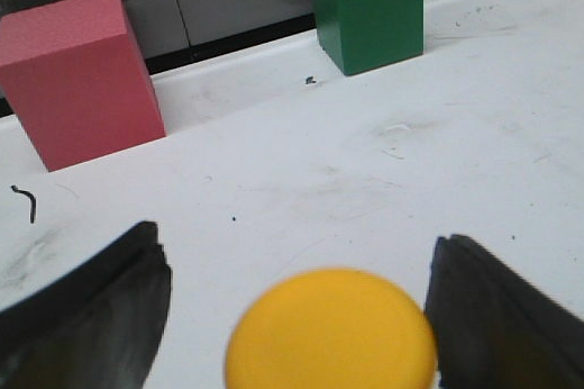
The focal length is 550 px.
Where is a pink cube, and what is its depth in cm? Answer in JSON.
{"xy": [66, 64], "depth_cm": 24.5}
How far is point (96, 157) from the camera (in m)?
0.276
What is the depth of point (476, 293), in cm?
9.3
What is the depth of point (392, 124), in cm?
26.9
